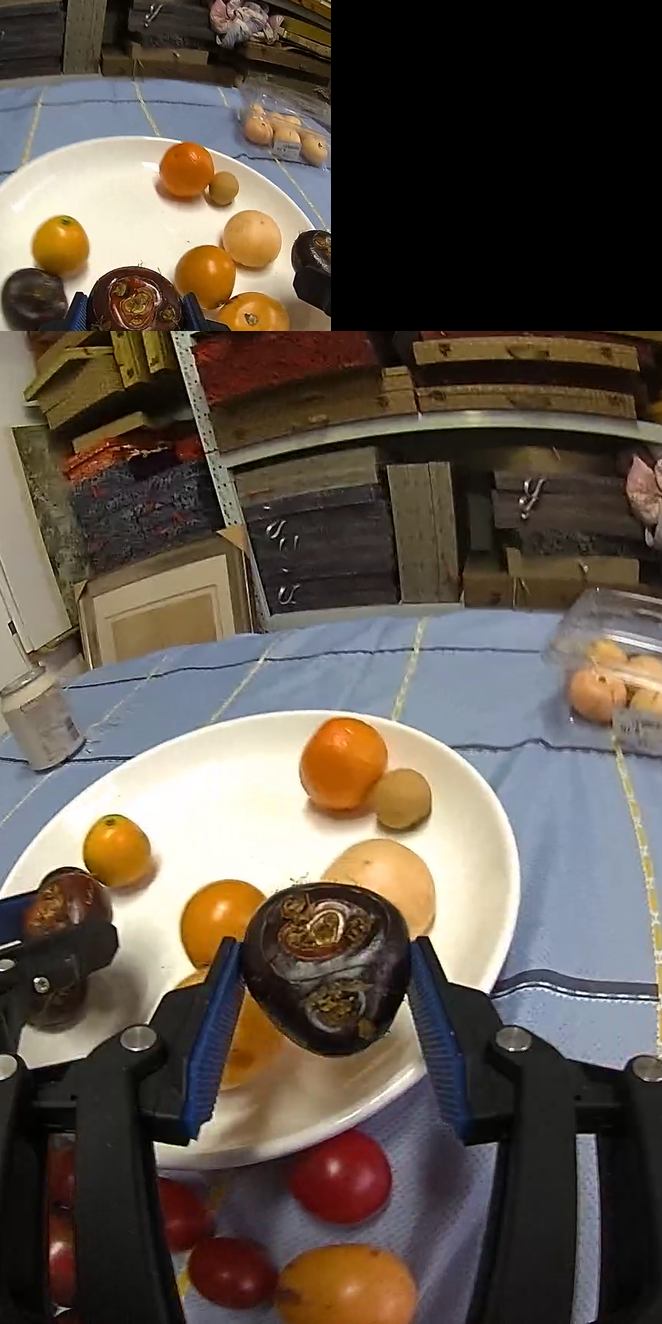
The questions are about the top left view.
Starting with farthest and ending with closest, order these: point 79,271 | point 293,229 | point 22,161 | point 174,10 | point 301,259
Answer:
1. point 174,10
2. point 22,161
3. point 293,229
4. point 79,271
5. point 301,259

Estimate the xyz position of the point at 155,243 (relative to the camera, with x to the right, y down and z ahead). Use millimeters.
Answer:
(-7, 58, 203)

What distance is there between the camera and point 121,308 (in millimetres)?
97

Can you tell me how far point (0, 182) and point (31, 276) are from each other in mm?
146

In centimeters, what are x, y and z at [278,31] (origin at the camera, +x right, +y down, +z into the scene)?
(53.9, -66.3, 115.5)

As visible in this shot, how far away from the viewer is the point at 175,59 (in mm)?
1214

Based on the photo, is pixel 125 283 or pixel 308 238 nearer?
pixel 125 283

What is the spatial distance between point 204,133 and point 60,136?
7.44 inches

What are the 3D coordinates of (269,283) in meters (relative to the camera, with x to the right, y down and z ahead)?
(0.080, 0.084, 0.186)

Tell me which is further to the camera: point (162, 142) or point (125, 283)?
point (162, 142)

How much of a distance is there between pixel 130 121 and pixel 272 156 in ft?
0.652

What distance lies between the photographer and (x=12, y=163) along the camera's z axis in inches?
10.53

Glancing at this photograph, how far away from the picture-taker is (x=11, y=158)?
0.274m

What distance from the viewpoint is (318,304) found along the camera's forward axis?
4.39 inches

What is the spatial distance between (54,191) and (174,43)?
3.698 feet

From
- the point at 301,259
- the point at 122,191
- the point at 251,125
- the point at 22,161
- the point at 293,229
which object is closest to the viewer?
the point at 301,259

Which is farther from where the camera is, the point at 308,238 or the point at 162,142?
the point at 162,142

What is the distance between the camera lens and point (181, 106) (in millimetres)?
446

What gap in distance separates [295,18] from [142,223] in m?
1.460

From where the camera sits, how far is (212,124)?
41.1cm

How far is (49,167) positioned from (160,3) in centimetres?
111.8

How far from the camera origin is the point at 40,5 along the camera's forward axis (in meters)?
0.944

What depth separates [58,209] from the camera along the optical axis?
8.23 inches
